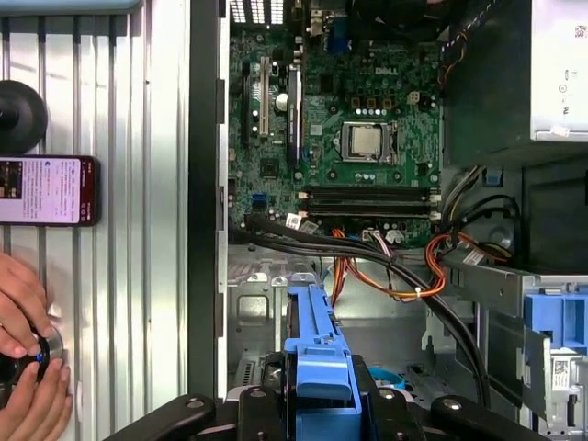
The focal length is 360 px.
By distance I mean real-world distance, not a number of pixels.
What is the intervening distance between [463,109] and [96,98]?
41.2 centimetres

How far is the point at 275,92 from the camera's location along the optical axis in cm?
40.4

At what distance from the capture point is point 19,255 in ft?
1.357

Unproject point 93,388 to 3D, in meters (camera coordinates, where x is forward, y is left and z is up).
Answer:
(0.421, 0.236, -0.191)

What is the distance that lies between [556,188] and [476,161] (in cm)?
9.3

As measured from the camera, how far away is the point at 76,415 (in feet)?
1.375

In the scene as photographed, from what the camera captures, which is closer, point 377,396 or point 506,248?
point 377,396

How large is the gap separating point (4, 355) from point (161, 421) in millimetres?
391

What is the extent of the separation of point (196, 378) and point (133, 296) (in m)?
0.209

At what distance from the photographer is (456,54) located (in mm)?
398

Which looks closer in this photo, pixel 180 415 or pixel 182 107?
pixel 180 415

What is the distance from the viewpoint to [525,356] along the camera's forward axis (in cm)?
26.8

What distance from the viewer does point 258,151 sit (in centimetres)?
40.7

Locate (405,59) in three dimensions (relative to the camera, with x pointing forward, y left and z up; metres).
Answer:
(0.415, -0.128, 0.191)

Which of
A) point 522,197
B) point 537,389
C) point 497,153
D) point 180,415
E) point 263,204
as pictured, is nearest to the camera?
point 180,415

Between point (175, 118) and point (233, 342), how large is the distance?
268 mm

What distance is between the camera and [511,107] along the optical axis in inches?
11.87

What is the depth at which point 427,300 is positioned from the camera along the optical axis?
34.1 centimetres

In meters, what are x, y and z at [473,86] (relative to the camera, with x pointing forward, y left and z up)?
(0.363, -0.180, 0.139)

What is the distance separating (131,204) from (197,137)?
0.212 metres

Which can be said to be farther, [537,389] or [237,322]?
[237,322]

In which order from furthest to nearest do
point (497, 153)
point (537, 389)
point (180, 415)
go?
point (497, 153), point (537, 389), point (180, 415)

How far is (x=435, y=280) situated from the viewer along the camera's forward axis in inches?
15.68
